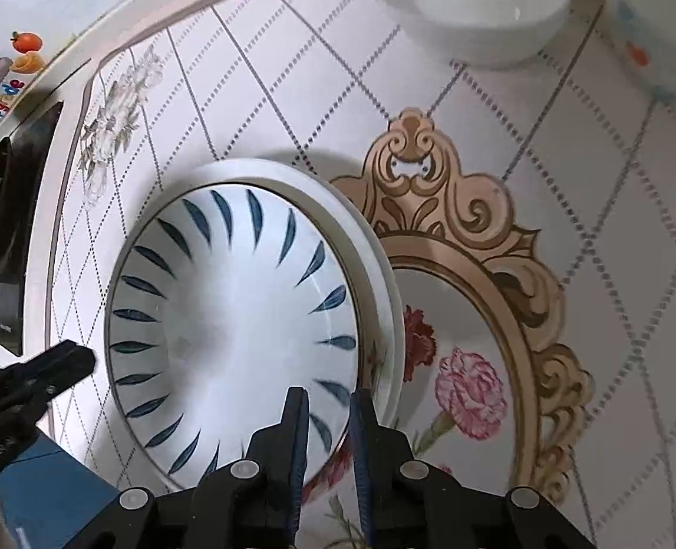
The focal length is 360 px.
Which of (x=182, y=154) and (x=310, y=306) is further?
(x=182, y=154)

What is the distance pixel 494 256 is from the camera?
0.560 feet

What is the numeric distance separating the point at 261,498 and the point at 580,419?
16.1 cm

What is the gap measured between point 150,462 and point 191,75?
0.307m

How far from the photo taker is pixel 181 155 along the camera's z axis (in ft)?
0.854

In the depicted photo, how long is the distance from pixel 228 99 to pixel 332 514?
297 millimetres

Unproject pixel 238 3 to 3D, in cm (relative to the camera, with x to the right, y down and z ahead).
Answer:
(-8.9, -26.0, 26.5)

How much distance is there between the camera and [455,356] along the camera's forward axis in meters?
0.173

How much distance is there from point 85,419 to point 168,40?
1.331 feet

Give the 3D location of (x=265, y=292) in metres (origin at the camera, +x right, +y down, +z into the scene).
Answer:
(-0.039, 0.009, 0.193)

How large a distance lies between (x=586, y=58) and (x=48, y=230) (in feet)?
1.830

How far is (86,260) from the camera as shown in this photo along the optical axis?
0.301m

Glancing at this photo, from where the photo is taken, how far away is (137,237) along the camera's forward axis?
204 millimetres

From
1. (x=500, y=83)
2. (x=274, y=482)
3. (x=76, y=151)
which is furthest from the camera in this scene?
(x=76, y=151)

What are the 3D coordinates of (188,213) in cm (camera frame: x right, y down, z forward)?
(-8.6, -3.7, 19.7)

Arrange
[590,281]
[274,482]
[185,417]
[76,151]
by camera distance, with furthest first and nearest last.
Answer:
[76,151] > [185,417] > [590,281] > [274,482]

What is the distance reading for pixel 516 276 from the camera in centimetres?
16.5

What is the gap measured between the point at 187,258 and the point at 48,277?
29.0 centimetres

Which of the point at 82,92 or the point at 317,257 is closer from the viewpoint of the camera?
the point at 317,257

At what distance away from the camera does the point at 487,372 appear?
0.165 meters

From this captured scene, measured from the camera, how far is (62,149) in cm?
36.5

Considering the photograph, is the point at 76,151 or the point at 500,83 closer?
the point at 500,83

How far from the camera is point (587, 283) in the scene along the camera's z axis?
15.1 cm
